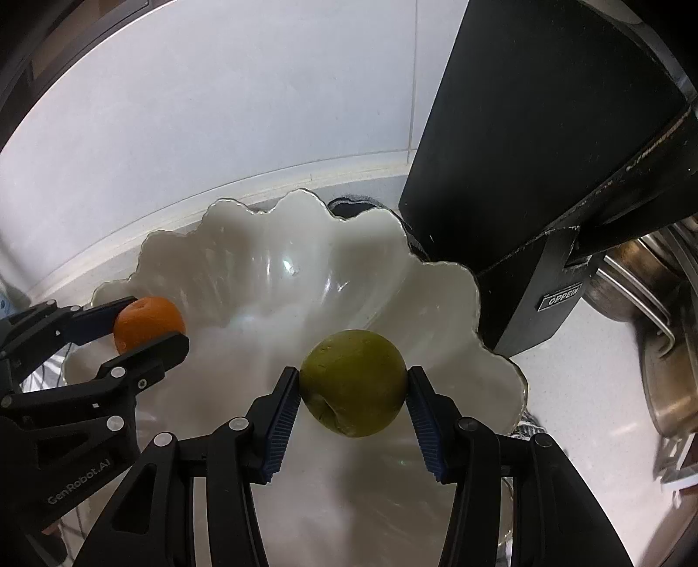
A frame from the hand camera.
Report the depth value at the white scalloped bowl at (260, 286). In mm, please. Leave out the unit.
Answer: 194
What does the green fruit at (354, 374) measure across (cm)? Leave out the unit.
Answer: 4.5
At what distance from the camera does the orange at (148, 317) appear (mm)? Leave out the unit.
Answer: 112
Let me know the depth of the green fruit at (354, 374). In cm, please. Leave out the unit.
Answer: 10.0
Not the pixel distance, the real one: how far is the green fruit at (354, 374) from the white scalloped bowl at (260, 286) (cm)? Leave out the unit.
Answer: 12.3
